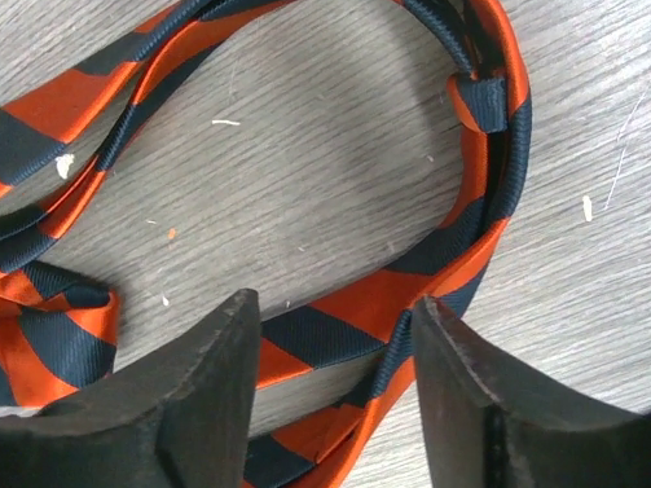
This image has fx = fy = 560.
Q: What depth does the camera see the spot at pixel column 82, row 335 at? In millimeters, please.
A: It's roughly 206 mm from the lens.
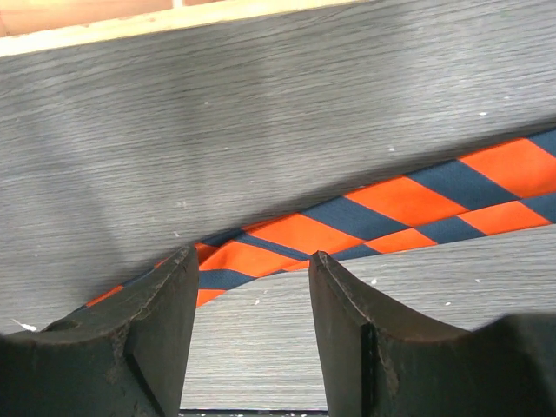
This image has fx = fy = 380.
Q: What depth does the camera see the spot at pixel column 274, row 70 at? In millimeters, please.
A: It's roughly 185 mm from the lens.
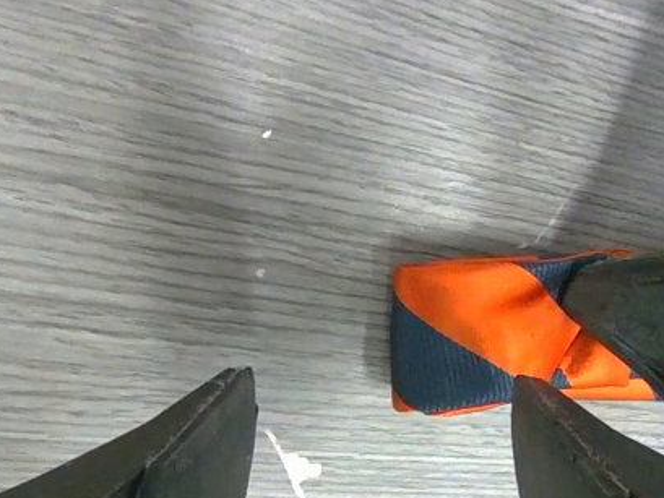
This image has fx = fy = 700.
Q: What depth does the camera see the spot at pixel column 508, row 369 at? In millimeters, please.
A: It's roughly 157 mm from the lens.
